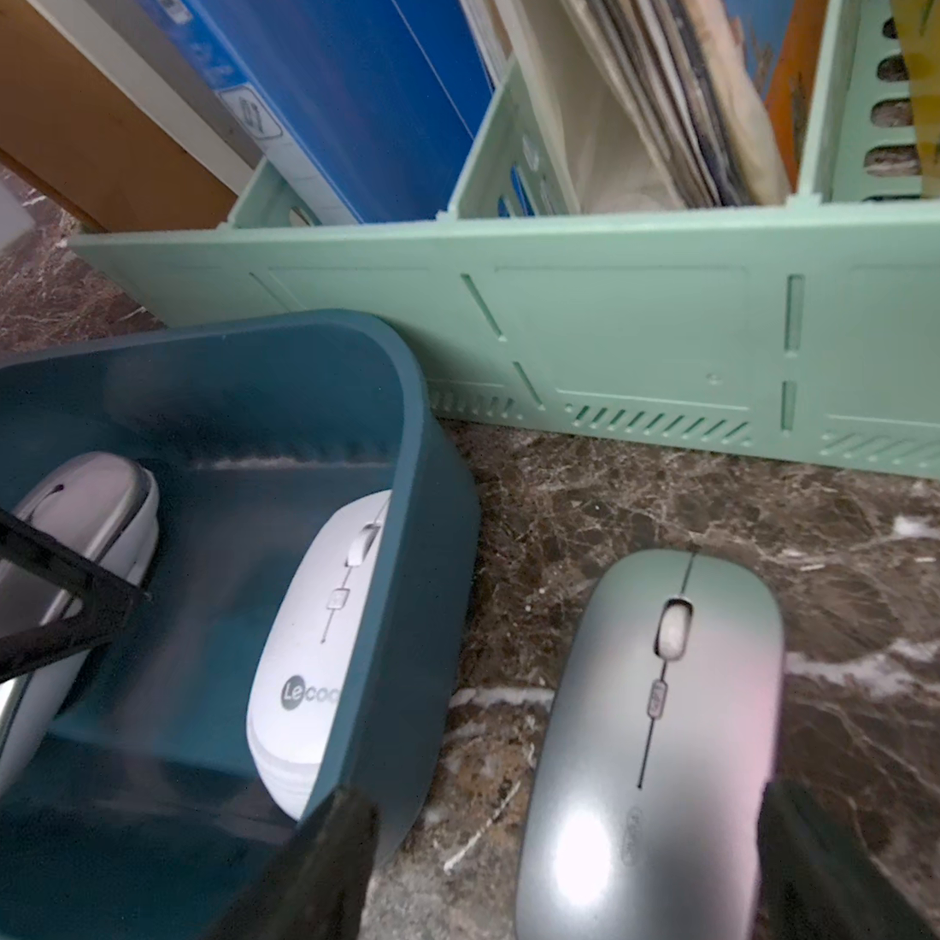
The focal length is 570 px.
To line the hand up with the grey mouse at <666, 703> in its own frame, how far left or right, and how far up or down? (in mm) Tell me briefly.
You'd move 26 millimetres right and 20 millimetres down.

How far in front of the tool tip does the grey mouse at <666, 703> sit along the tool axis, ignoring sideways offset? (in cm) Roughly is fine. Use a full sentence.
The gripper's remaining advance to be level with the grey mouse at <666, 703> is 4 centimetres.

